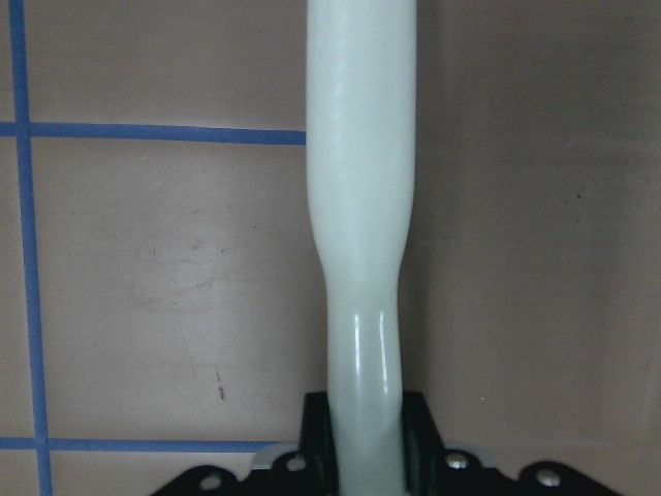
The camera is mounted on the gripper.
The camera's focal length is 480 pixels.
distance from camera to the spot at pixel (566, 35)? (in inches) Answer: ~13.3 inches
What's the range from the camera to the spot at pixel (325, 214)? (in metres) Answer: ~0.165 metres
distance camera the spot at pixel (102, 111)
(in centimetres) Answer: ~33.5 centimetres
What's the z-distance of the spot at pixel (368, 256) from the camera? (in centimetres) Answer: ~16.0 centimetres
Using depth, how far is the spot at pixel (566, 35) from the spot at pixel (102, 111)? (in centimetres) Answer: ~33.1 centimetres
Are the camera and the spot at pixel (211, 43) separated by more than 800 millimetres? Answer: no
